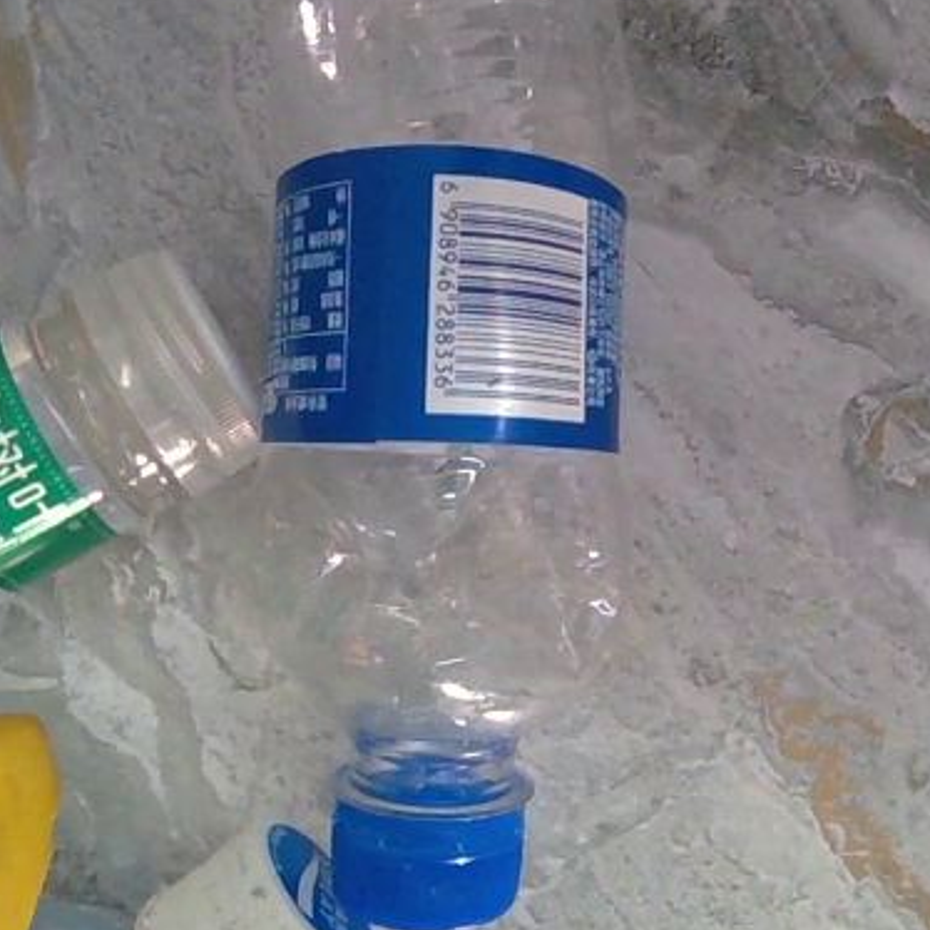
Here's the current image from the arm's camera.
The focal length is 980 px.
If you nudge a selection box from the blue cap @ (428, 861) to the green-labelled bottle @ (53, 436) on this image using arrow keys, do you press left or right?
Answer: Left
Suppose the picture is spun 180°: on which side of the blue cap @ (428, 861) does the green-labelled bottle @ (53, 436) land, right or left?
Answer: Right
